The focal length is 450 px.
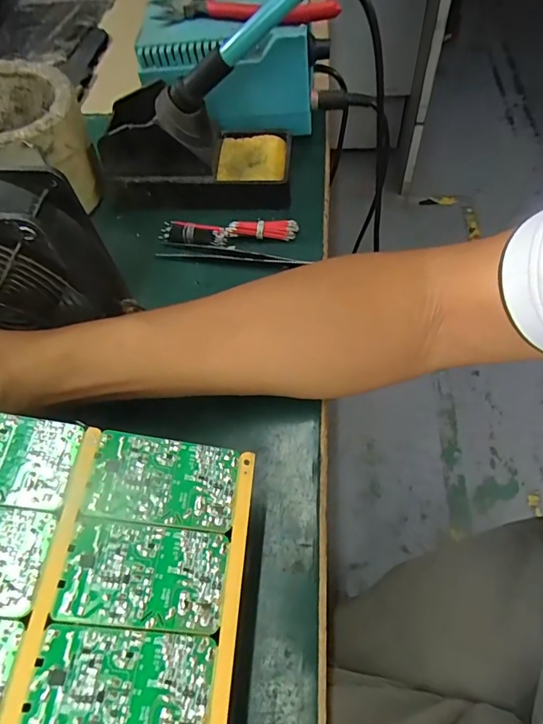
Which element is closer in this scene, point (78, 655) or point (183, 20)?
point (78, 655)

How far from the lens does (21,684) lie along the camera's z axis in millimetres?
154

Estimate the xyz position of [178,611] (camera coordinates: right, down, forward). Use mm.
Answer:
(-36, 98, 174)

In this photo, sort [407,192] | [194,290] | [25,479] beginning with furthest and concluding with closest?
[407,192] → [194,290] → [25,479]

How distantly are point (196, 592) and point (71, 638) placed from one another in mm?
47

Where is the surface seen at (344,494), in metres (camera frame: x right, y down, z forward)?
(0.165, 0.301, 1.013)

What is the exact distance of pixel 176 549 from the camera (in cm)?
18.4

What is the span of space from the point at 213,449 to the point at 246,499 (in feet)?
0.088

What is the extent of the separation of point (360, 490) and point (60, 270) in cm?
90.9

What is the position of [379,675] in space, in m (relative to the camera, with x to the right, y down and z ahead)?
(0.090, 0.260, 0.369)

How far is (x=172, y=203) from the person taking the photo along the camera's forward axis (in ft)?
1.228

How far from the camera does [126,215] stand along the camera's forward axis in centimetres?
37.9

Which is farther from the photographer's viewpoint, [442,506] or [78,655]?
[442,506]

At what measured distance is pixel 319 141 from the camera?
15.97 inches

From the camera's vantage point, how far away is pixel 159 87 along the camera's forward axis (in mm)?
339

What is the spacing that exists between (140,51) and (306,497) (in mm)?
358

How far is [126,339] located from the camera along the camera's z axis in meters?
0.229

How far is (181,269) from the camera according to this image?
0.347 m

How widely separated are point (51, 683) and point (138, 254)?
28.3 centimetres

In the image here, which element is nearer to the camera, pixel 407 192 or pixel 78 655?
pixel 78 655

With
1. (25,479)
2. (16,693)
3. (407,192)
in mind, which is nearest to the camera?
(16,693)

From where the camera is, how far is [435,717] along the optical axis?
1.063ft
